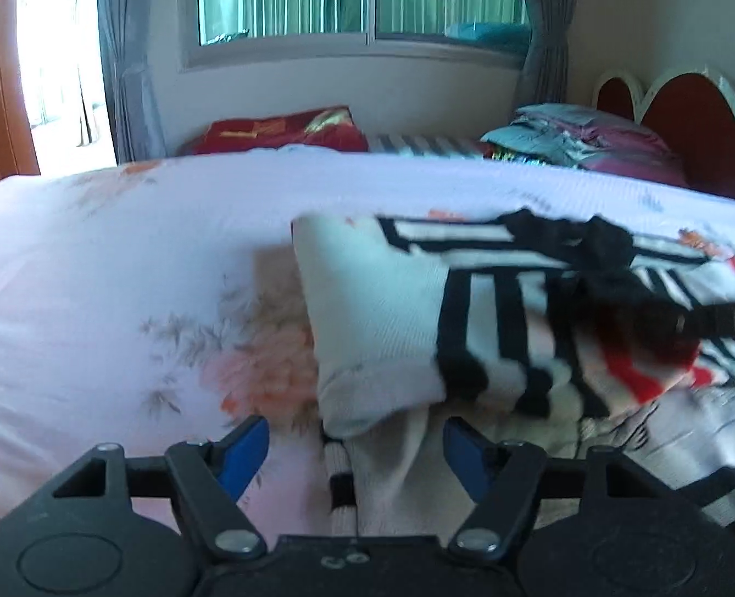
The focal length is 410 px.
> Does the camera see pixel (x=251, y=358) at a greater distance than pixel (x=51, y=205)? True or false?
False.
> How far does the camera sit from pixel (x=319, y=86)? Tell me briefly.
Estimated at 1634 mm.
> Work out which of pixel (x=379, y=515) and pixel (x=424, y=256) is closer to the camera. Answer in a sentence.
Pixel (x=379, y=515) is in front.
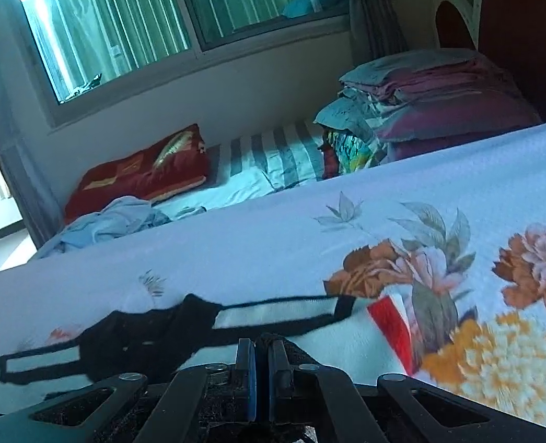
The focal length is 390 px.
> Does the camera see pixel (x=334, y=130) at a greater distance than pixel (x=303, y=82)? True or false?
False.
> How far does the camera sit from pixel (x=341, y=93)? Tell me briefly.
Estimated at 1313 mm.
> Work out which of pixel (x=398, y=79) and pixel (x=103, y=426) is closer to the camera. Answer in a sentence.
Pixel (x=103, y=426) is in front.
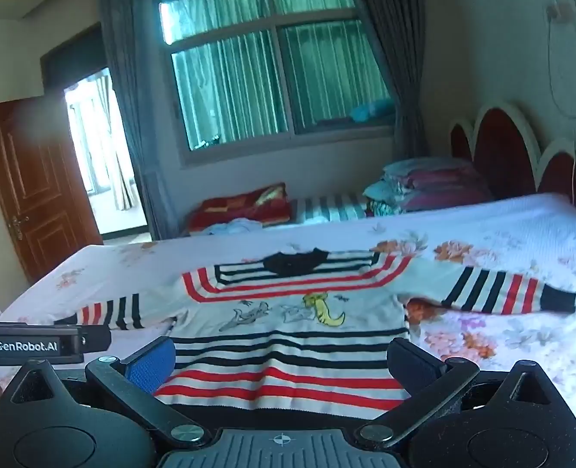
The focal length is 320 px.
> Does the camera see pixel (x=515, y=216) at a greater distance than pixel (x=357, y=188)? True or false?
False.
> How far does the camera sit from pixel (x=225, y=83)? Tell me briefly.
Estimated at 2238 mm.
> Work out which of pixel (x=110, y=454) and pixel (x=71, y=206) is closer to the camera. Answer in a sentence.
Pixel (x=110, y=454) is in front.
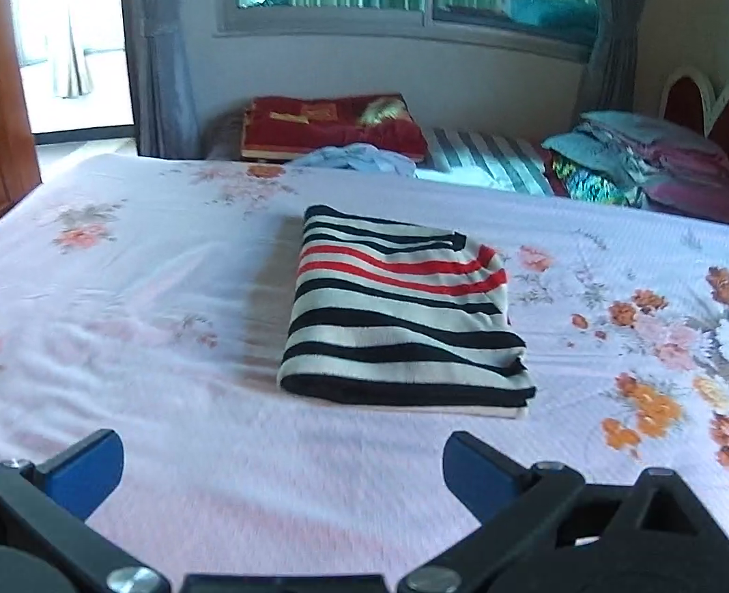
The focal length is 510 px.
> Does the camera see pixel (x=560, y=54) at a greater distance than pixel (x=408, y=234)? True or false?
True.
> How far does the camera sit from pixel (x=195, y=140)? Tell me briefly.
Estimated at 1995 mm.
> Work out which of pixel (x=290, y=392) and pixel (x=304, y=512) is closer to the camera. Answer in a sentence.
Pixel (x=304, y=512) is in front.
